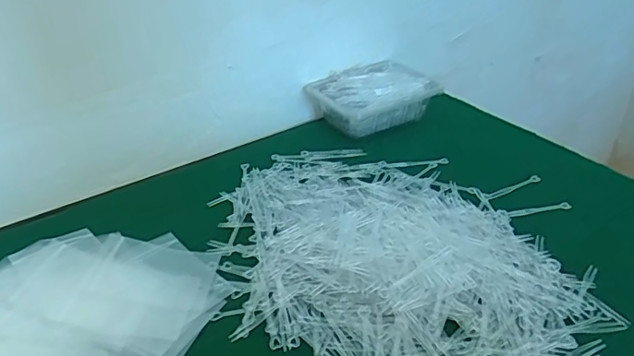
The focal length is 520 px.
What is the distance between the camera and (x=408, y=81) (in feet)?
2.54

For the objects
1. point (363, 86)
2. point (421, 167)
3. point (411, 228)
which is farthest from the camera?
point (363, 86)

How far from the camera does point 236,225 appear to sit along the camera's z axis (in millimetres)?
594

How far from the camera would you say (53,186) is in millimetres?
662

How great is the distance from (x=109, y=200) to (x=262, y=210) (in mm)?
233

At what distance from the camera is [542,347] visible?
1.461ft

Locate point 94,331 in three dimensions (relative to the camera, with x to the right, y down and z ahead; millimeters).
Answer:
(-198, 137, 465)

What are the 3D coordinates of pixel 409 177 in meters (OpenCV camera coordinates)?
(0.119, -0.001, 0.669)

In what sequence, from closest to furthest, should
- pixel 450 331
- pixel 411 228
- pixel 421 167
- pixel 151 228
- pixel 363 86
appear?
1. pixel 450 331
2. pixel 411 228
3. pixel 151 228
4. pixel 421 167
5. pixel 363 86

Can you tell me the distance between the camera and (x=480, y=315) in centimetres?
47.2

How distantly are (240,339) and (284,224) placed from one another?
145 millimetres

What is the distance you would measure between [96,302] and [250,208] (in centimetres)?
19.4

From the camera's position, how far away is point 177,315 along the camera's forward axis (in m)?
0.49

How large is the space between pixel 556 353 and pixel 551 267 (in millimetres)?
106

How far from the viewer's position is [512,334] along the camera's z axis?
0.46 meters

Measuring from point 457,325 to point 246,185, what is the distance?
1.013 ft

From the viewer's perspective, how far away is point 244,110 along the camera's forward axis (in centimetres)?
73.4

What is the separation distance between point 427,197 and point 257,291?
227 mm

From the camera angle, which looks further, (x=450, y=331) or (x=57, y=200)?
(x=57, y=200)

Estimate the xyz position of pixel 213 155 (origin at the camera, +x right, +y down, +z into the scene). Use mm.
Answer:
(-144, -32, 727)

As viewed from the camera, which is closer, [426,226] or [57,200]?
[426,226]

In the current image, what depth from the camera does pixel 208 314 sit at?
0.49m

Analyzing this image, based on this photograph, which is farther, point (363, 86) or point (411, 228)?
point (363, 86)
